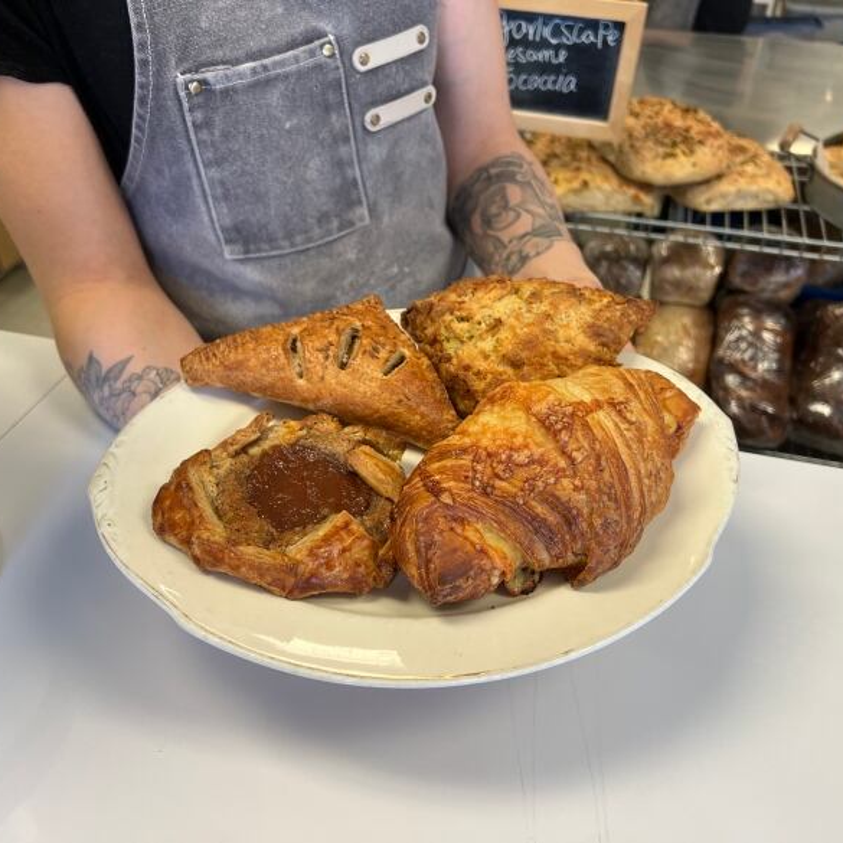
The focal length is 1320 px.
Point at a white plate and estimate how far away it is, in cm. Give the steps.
Position in the image: (401, 613)
Endpoints: (107, 549), (695, 578)
Apparent size = √((695 − 107)² + (578 − 549)²) = 589 px
Physical size ≈ 27.9 cm
Depth = focal length × physical size / apparent size = 1320 × 27.9 / 589 = 62.5 cm
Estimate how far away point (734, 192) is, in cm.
103.6
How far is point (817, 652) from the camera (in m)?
0.68
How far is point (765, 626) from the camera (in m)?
0.69
